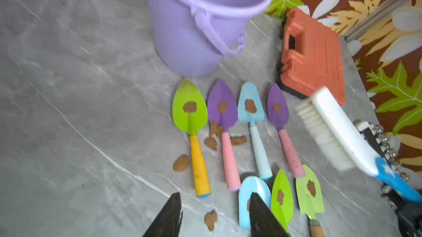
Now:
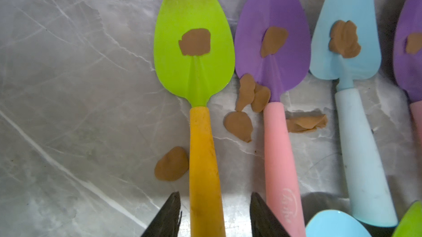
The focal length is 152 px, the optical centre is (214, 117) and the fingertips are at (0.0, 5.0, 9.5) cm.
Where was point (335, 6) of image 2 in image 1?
[245, 93]
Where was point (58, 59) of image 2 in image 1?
[122, 115]
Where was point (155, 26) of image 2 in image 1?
[172, 100]
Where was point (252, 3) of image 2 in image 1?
[213, 92]
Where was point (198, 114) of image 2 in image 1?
[193, 138]
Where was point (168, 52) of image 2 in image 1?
[178, 111]
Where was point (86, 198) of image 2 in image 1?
[137, 184]
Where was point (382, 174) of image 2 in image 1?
[266, 158]
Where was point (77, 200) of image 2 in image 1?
[132, 186]
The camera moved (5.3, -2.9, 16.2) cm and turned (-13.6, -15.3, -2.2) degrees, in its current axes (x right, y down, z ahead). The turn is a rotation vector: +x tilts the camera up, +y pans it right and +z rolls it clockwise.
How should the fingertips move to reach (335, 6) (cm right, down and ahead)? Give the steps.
Match in image 1: (245, 93)
Lens distortion: small
Corrected for the turn = (245, 93) rotated by (13.6, 15.3, 2.2) degrees = (297, 51)
Disparity in y = 51 - 6 = 45 px
Pixels from centre = 51 - 117 = -66 px
Depth = (focal length * move down - pixels from centre * move ahead) / disparity = (152 * (-2.9) - (-66) * 16.2) / 45 = (-440.8 - (-1069.2)) / 45 = 628.4 / 45 = 14.0 cm
Right of the camera ≈ 11.2 cm
Down from the camera ≈ -9.7 cm
From the fingertips = (right, down, depth) - fingertips = (11.2, -9.7, 14.0) - (0.0, 5.0, 9.5) = (11.2, -14.7, 4.5) cm
Between the fingers? no
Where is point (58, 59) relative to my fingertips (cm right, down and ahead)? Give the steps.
Match in image 1: (122, 115)
Lens distortion: small
Corrected for the turn = (122, 115) rotated by (13.6, 15.3, 2.2) degrees = (170, 78)
Disparity in x = 170 - 58 = 112 px
Pixels from centre = 170 - 214 = -44 px
Depth = (focal length * move right - pixels from centre * move ahead) / disparity = (152 * 5.3 - (-44) * 16.2) / 112 = (805.6 - (-712.8)) / 112 = 1518.4 / 112 = 13.6 cm
Right of the camera ≈ -14.0 cm
Down from the camera ≈ -4.8 cm
From the fingertips = (right, down, depth) - fingertips = (-14.0, -4.8, 13.6) - (0.0, 5.0, 9.5) = (-14.0, -9.8, 4.1) cm
Between the fingers? no
